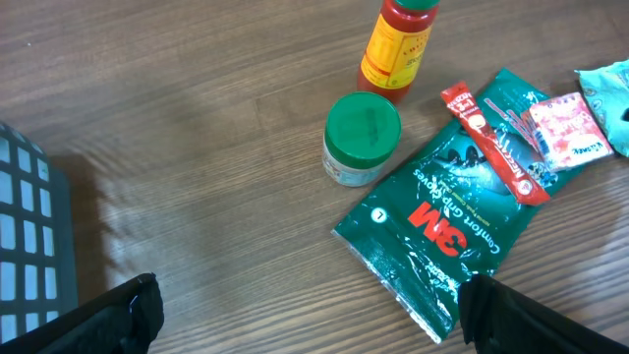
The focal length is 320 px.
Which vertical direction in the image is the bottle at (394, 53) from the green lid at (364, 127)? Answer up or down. up
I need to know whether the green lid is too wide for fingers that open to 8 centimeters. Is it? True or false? False
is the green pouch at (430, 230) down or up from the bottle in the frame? down
